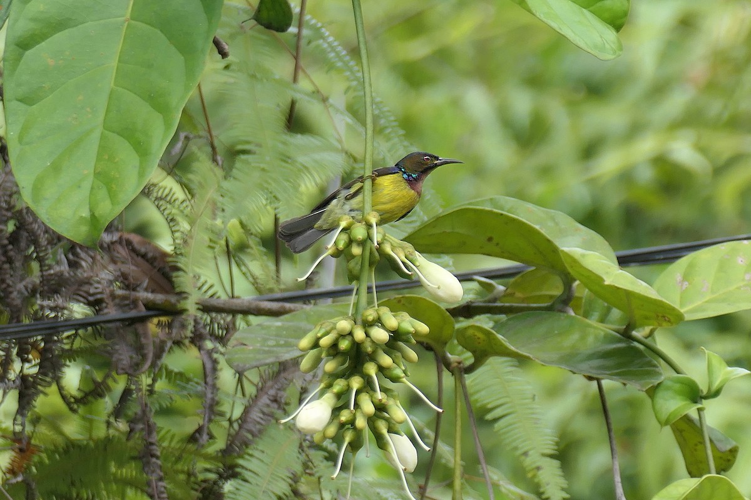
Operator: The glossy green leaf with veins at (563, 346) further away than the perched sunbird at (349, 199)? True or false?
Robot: False
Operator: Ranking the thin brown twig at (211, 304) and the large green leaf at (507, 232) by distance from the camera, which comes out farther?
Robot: The thin brown twig
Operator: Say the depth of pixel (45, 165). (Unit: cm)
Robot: Around 57.5 centimetres
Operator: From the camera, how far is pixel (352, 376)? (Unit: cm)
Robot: Around 58.1 centimetres
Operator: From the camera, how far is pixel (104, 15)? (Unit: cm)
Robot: Around 60.2 centimetres
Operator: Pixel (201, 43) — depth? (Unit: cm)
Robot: Around 59.4 centimetres
